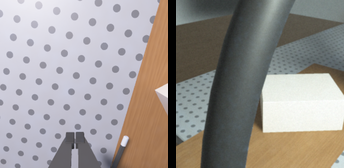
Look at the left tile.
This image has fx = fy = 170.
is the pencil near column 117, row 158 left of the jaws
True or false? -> False.
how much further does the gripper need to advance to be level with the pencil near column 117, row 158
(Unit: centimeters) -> 4.8
